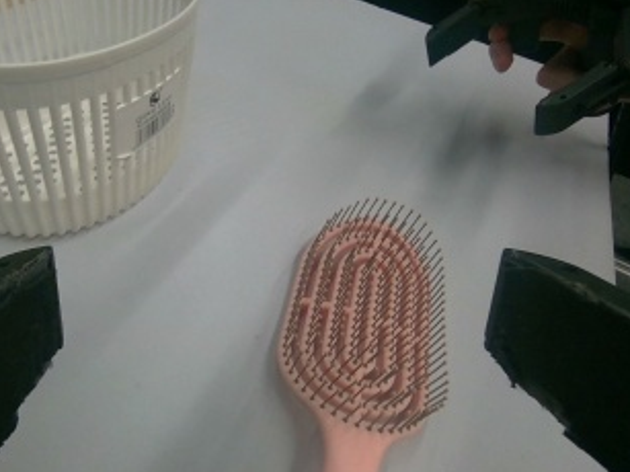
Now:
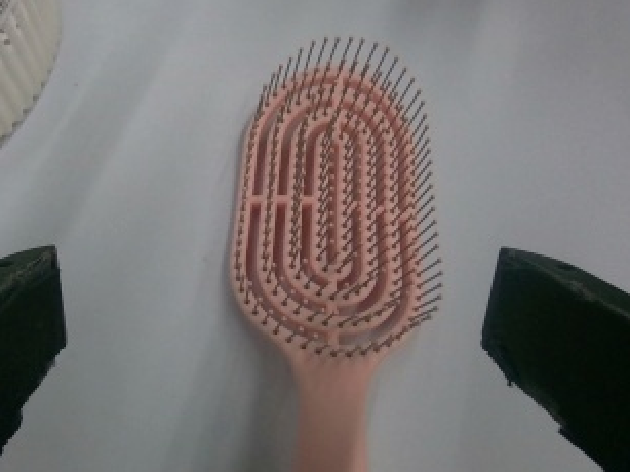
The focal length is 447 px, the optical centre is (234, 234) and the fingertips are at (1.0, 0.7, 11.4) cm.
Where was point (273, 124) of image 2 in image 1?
[327, 249]
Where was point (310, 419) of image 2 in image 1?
[333, 471]
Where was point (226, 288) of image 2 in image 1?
[272, 361]
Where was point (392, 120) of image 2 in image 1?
[416, 267]
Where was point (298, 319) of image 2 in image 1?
[330, 393]
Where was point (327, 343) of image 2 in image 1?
[352, 415]
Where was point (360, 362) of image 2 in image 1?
[377, 437]
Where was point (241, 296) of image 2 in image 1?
[285, 368]
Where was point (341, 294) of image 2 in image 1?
[365, 383]
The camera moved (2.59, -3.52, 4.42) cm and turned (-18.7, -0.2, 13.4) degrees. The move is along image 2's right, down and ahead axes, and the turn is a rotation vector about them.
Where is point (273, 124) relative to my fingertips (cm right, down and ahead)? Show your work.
In image 1: (327, 249)
Lens distortion: small
Corrected for the turn = (327, 249) rotated by (18.7, 0.2, -13.4) degrees = (317, 77)
Shift in y = 77 - 124 = -47 px
Pixels from centre = 77 - 234 = -157 px
Depth = (focal length · move down - pixels from centre · move ahead) / shift = (447 · (-3.52) - (-157) · 4.42) / (-47) = (-1573.44 - (-693.94)) / (-47) = -879.5 / (-47) = 18.7 cm
Right of the camera = (x - centre x) · depth / focal length = (273 - 234) · 18.7 / 447 = 1.6 cm
Down from the camera = (y - centre y) · depth / focal length = (124 - 234) · 18.7 / 447 = -4.6 cm
From the fingertips = (right, down, depth) - fingertips = (1.6, -4.6, 18.7) - (1.0, 0.7, 11.4) = (0.6, -5.3, 7.3) cm
Is that point where the fingertips would close? no
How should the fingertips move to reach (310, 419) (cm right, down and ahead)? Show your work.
In image 1: (333, 471)
Lens distortion: small
Corrected for the turn = (333, 471) rotated by (18.7, 0.2, -13.4) degrees = (356, 282)
Shift in y = 282 - 419 = -137 px
Pixels from centre = 282 - 234 = 48 px
Depth = (focal length · move down - pixels from centre · move ahead) / shift = (447 · (-3.52) - 48 · 4.42) / (-137) = (-1573.44 - 212.16) / (-137) = -1785.6 / (-137) = 13.0 cm
Right of the camera = (x - centre x) · depth / focal length = (310 - 234) · 13.0 / 447 = 2.2 cm
Down from the camera = (y - centre y) · depth / focal length = (419 - 234) · 13.0 / 447 = 5.4 cm
From the fingertips = (right, down, depth) - fingertips = (2.2, 5.4, 13.0) - (1.0, 0.7, 11.4) = (1.2, 4.7, 1.6) cm
Is that point where the fingertips would close? no
